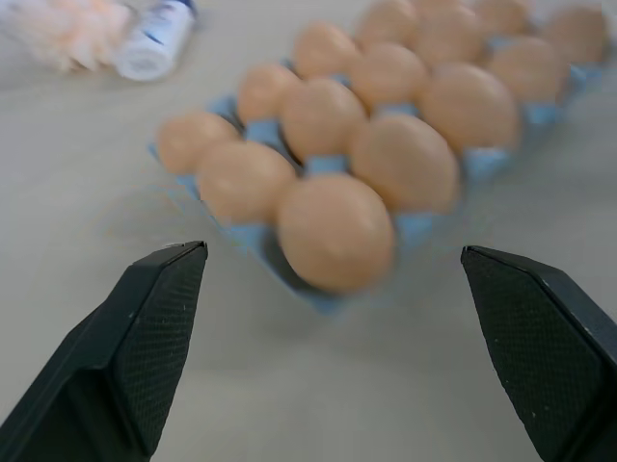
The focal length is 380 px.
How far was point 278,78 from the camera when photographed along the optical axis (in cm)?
19.3

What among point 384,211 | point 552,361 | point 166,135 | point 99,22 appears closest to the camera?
point 552,361

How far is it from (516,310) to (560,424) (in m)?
0.021

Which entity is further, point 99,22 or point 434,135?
point 99,22

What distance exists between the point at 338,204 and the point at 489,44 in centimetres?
15.1

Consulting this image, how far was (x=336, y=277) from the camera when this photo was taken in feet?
0.425

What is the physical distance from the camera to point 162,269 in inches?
2.89

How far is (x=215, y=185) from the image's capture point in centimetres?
16.2

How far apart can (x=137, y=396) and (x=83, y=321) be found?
0.050 feet

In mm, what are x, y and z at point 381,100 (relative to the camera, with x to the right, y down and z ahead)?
(35, -64, 183)

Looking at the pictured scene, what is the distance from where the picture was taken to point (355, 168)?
0.155 m

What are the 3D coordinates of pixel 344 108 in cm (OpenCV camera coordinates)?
(1.6, -5.6, 17.1)

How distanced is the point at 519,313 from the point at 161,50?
13.71 inches

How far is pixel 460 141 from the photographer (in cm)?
16.4

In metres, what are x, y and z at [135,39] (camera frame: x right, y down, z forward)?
(-0.153, -0.170, 0.331)

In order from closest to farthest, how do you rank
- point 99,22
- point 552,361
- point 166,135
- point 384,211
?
point 552,361 < point 384,211 < point 166,135 < point 99,22

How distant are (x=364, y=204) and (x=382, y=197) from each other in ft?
0.055

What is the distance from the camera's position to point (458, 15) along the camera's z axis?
208 mm

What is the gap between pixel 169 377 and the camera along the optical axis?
0.076 m

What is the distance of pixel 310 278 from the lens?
5.26 inches

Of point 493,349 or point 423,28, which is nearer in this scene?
point 493,349

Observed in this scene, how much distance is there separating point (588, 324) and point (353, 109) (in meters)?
0.135

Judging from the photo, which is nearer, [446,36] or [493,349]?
[493,349]
